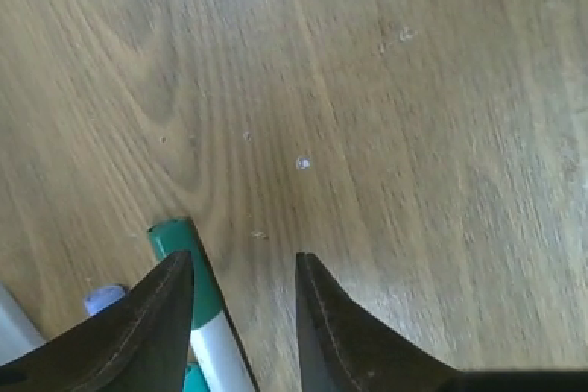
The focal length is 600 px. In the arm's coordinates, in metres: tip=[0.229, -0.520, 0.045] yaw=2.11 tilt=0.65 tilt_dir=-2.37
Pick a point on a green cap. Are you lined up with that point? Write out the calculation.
Green cap: at (170, 236)
Where the gripper would land, going straight down: (260, 235)
Error right in the image: about -0.026 m
Error up in the image: about -0.001 m
Image right, in the arm's axes = (cos(yaw), sin(yaw)) = (cos(2.11), sin(2.11)) = (-0.513, 0.858)
Image up, in the arm's axes = (-sin(yaw), cos(yaw)) = (-0.858, -0.513)
Move = error right * image right + error up * image up = -0.026 * (-0.513, 0.858) + (-0.001) * (-0.858, -0.513) = (0.014, -0.022) m
Target = tip + move = (0.229, -0.520) + (0.014, -0.022) = (0.243, -0.542) m
Distance to move = sqrt(0.014^2 + (-0.022)^2) = 0.026 m
Lined up (within 0.02 m)? 0.026 >= 0.02, so no
